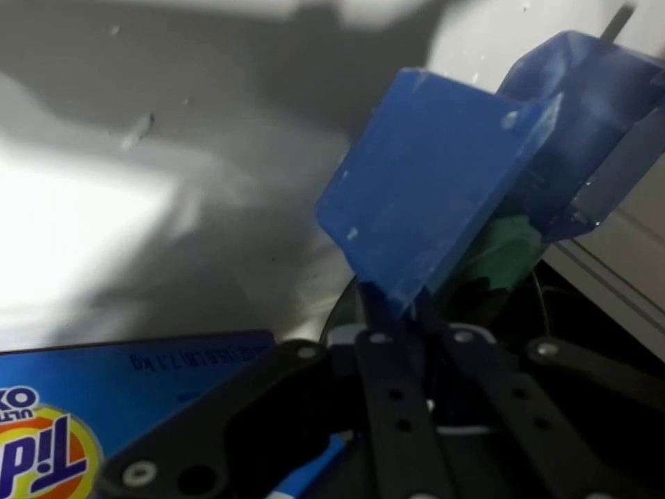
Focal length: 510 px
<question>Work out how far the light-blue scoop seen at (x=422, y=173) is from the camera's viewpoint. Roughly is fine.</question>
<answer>149 millimeters.</answer>
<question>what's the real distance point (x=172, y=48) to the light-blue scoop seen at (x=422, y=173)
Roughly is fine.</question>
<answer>83 millimeters.</answer>
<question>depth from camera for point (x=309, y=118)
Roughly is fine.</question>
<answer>202 millimeters.</answer>
